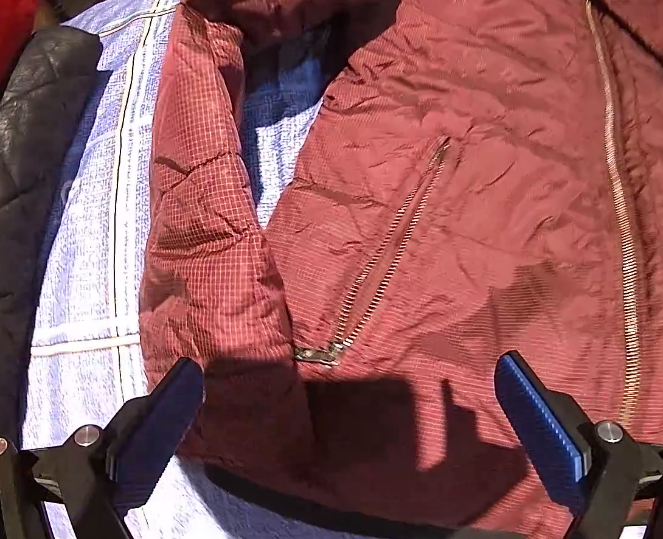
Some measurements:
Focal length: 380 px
**Which is closer to the camera if you compare the surface at (x=171, y=279) and the surface at (x=106, y=190)?**
surface at (x=171, y=279)

**How far is the surface at (x=64, y=125) from where the picture was taken, in meters? Number only.**
0.211

**The surface at (x=170, y=118) and the surface at (x=339, y=53): which one is nearer to the camera?**
surface at (x=170, y=118)

**Using depth, how far is the surface at (x=339, y=53) from the surface at (x=576, y=91), in meters? Number only.**
0.202

**Give me the range from the camera to the surface at (x=576, y=91). Report lengths in meters. Number only.**
0.238

**what is distance of the surface at (x=525, y=196) to the camera
Report lengths in meters. Number only.**
0.221

**How long would a straight line from the surface at (x=525, y=196) to the surface at (x=171, y=279) be, in meters? Number only.**
0.216

